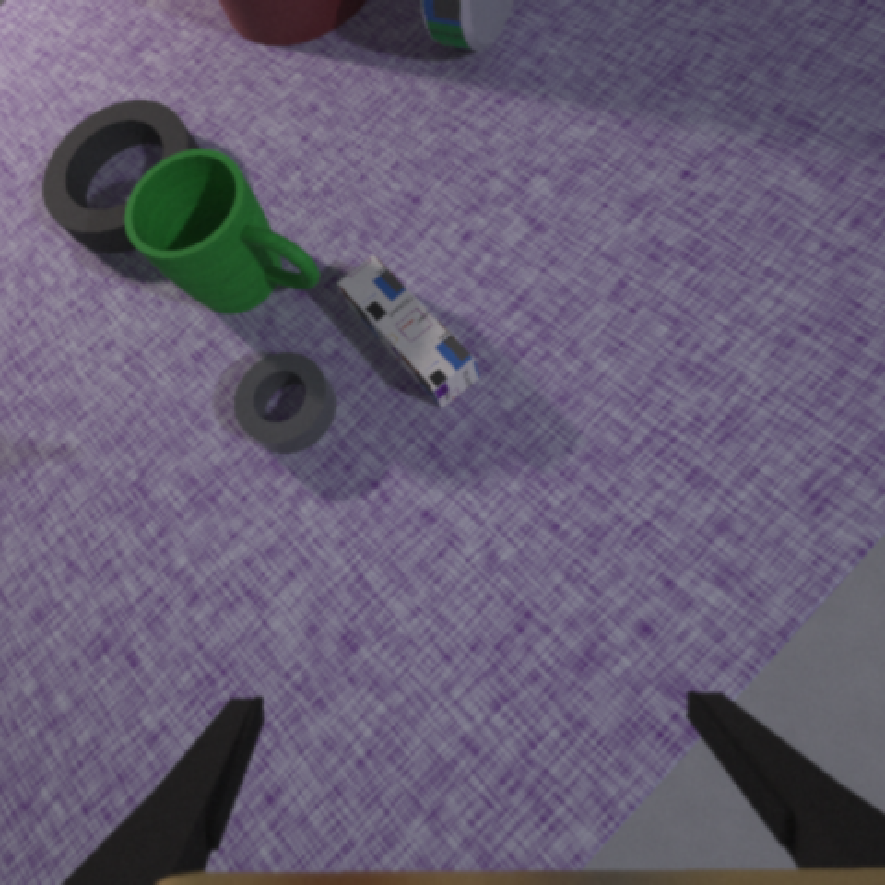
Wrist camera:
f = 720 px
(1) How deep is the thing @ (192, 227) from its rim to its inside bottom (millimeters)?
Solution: 70
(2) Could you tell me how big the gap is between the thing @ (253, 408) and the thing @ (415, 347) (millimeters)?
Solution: 39
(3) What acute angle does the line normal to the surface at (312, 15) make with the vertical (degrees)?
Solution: 88
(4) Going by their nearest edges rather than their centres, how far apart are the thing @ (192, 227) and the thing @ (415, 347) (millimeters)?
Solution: 10
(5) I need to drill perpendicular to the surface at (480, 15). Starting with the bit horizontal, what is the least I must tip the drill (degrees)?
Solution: 0
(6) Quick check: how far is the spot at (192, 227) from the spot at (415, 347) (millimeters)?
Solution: 177
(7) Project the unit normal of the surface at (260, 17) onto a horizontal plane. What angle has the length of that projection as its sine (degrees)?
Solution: 88
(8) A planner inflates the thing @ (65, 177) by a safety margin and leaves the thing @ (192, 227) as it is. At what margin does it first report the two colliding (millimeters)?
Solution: 35
